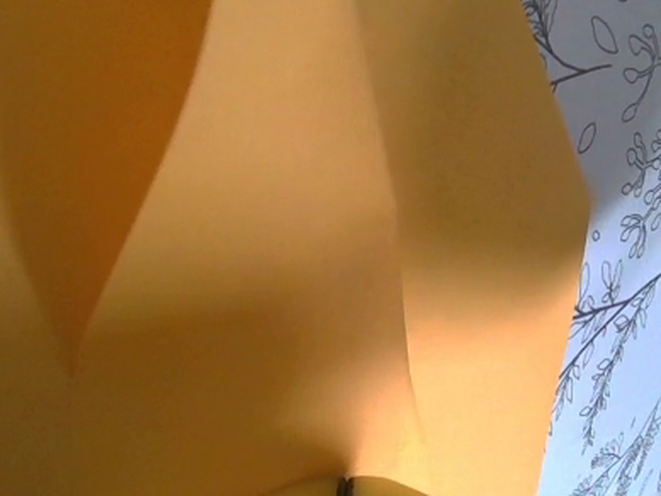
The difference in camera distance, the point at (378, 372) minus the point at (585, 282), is -4.1 cm.
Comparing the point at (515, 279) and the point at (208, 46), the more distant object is the point at (515, 279).
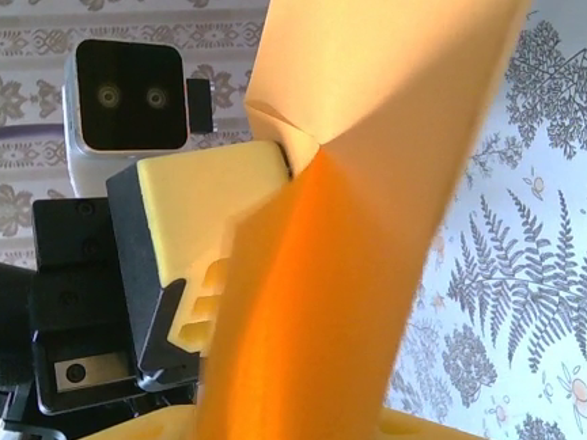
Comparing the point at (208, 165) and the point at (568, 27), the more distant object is the point at (568, 27).
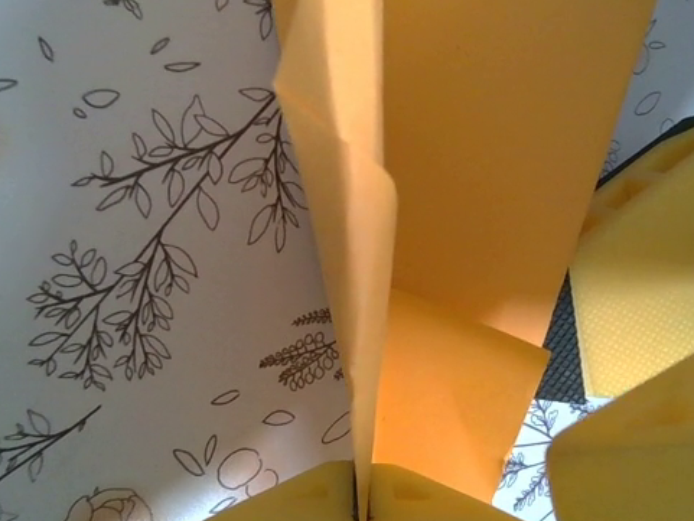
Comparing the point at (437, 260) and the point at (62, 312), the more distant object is the point at (437, 260).
